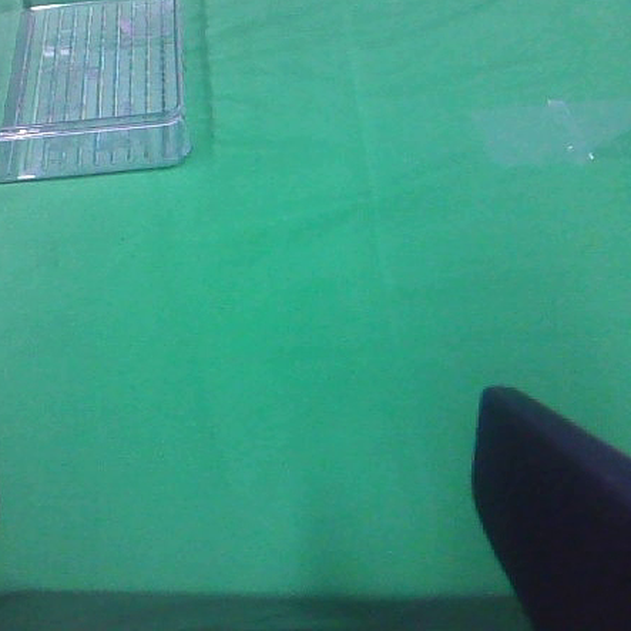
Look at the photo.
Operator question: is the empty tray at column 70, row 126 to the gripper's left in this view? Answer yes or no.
Yes.
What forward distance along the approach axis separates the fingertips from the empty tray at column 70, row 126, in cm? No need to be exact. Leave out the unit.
31
